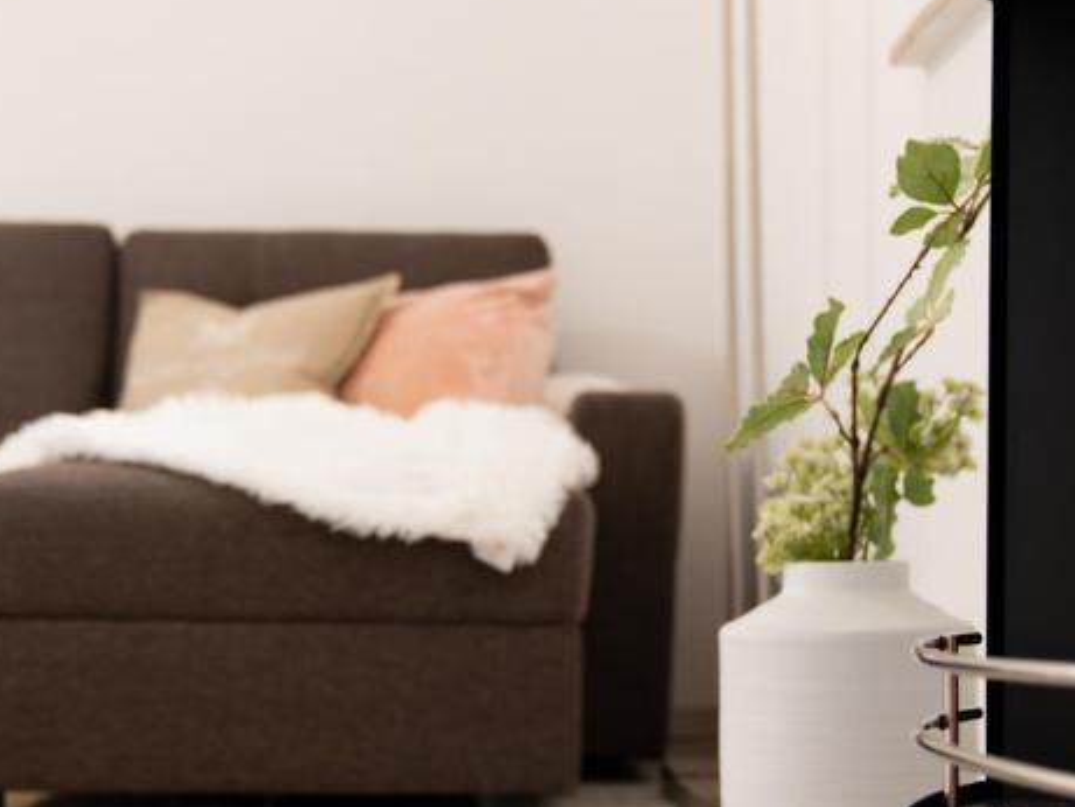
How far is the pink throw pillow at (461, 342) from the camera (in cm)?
325.6
